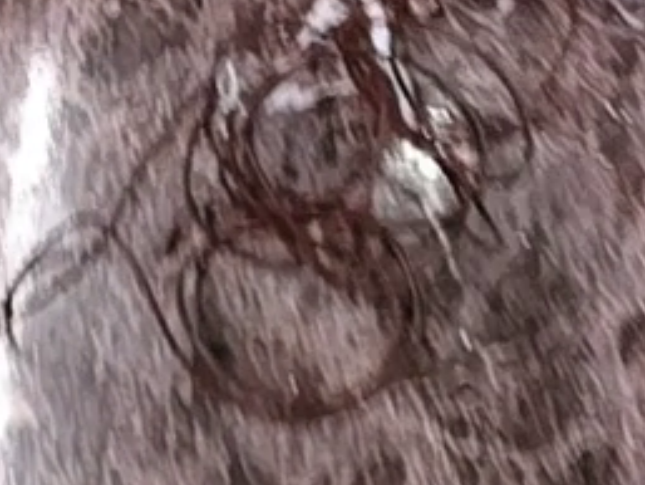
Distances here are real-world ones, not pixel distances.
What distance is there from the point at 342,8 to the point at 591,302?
0.371 ft

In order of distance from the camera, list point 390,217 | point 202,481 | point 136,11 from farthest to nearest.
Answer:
point 136,11 > point 390,217 > point 202,481

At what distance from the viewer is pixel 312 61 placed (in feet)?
0.81

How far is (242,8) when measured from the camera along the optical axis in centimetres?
25.5

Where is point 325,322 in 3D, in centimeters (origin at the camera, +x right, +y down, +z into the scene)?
(0.1, 2.1, 22.3)

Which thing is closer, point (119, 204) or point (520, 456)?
point (520, 456)

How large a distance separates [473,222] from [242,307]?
66 mm

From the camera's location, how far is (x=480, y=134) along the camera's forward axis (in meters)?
0.24

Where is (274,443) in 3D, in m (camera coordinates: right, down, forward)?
(-0.012, 0.050, 0.212)

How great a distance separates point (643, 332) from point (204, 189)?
0.13 m

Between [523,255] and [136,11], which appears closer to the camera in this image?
[523,255]

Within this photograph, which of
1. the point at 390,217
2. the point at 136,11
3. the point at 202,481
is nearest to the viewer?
the point at 202,481

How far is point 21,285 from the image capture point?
0.23 metres

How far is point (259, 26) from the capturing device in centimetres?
25.2

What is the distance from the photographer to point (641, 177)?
23.6 cm

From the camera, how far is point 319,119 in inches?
9.53

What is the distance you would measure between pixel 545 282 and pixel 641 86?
2.82 inches

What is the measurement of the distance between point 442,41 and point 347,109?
3.7 cm

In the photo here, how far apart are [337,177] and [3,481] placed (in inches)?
4.78

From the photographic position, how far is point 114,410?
0.21m

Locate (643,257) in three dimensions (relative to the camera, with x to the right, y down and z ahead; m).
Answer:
(0.089, 0.003, 0.228)

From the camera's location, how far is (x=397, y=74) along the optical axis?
0.25 meters
